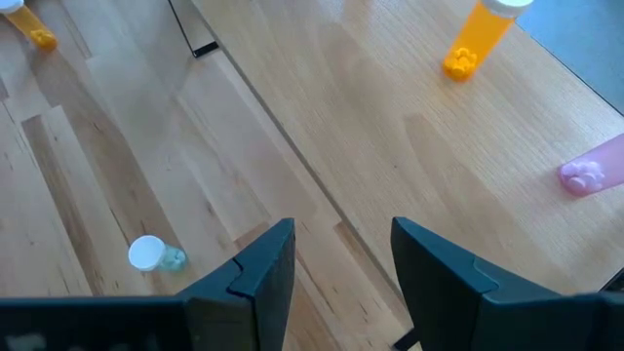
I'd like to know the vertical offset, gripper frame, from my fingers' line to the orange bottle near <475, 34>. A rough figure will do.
69 millimeters up

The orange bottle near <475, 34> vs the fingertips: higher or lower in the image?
higher

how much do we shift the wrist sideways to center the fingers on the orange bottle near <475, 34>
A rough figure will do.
83 millimeters to the right

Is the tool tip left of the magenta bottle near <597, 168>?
yep

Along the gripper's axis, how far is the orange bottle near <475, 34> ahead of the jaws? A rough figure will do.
108 millimeters

